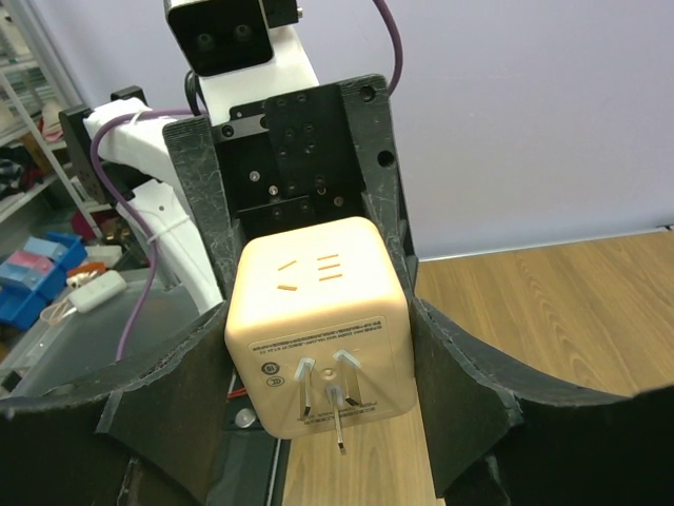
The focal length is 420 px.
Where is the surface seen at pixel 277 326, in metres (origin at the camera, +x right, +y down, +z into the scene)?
(-0.018, 0.021, 0.122)

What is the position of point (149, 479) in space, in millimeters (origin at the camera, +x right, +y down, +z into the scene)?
(-36, 42, 78)

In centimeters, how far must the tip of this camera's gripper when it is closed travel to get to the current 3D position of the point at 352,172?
9.1

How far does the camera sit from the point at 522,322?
0.630m

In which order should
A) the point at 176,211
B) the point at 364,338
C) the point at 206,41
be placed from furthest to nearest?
the point at 176,211 > the point at 206,41 > the point at 364,338

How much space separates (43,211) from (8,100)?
28.06 inches

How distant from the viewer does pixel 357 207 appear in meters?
0.222

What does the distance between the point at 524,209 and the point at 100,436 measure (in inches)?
32.57

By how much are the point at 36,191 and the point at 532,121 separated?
2.645m

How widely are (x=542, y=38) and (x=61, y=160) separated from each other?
2.628 metres

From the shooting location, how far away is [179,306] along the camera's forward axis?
2.715 feet

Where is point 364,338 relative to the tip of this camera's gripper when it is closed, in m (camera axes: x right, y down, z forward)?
(0.013, 0.006, -0.023)

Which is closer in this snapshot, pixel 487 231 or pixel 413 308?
pixel 413 308

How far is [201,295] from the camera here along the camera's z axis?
1.748 feet

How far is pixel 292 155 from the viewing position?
213 mm

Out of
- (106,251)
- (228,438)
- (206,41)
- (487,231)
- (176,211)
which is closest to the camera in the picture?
(206,41)

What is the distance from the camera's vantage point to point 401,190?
193 millimetres

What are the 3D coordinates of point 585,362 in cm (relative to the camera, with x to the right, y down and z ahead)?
(33.1, 14.3, 55.4)

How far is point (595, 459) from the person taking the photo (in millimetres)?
46

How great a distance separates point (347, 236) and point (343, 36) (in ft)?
1.892

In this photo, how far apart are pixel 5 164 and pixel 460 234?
2.575m

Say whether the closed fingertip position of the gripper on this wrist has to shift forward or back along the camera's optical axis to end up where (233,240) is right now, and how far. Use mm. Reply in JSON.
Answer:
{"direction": "forward", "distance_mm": 36}

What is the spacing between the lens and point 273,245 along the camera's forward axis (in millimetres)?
157

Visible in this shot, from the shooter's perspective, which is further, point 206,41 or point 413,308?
point 206,41

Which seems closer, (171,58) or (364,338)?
(364,338)

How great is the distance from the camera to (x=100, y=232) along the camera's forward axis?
7.936 ft

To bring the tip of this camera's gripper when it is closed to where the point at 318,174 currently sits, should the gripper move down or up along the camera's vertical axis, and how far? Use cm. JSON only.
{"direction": "up", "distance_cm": 6.2}
